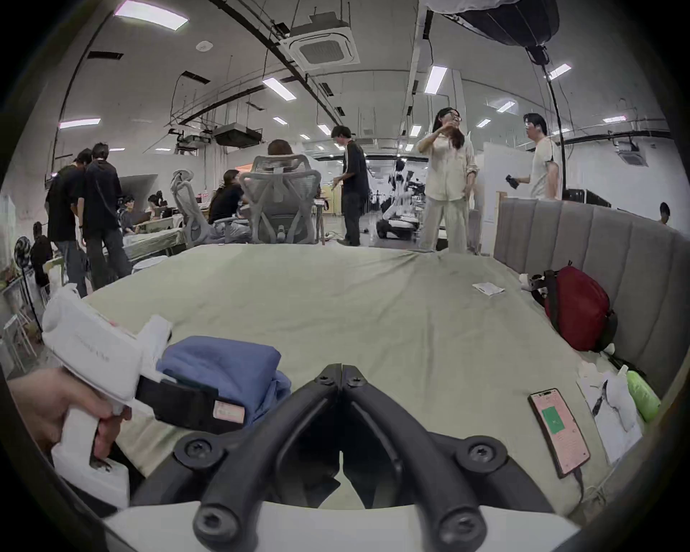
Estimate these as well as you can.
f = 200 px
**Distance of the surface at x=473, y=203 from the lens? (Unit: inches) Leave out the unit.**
113.5

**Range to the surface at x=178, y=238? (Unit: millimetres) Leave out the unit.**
1734

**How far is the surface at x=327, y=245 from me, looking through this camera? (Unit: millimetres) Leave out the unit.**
1137

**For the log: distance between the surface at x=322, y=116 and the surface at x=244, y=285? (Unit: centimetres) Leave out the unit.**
766.1

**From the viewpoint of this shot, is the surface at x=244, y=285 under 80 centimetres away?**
Yep.

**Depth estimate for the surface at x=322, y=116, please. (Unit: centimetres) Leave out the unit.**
577.3

